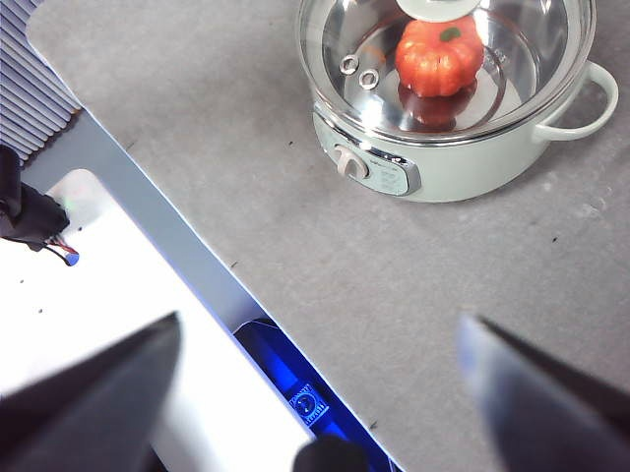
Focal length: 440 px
[INFO] the spot at (142,123) depth from viewpoint: 0.570 metres
[INFO] the spot at (503,103) z-depth: 0.438 metres
[INFO] depth at the spot at (42,344): 0.508 metres
[INFO] the spot at (11,191) depth value: 0.453 metres
[INFO] camera depth of the spot at (237,257): 0.489 metres
[INFO] distant one of the spot at (144,422), the spot at (46,264): the spot at (46,264)
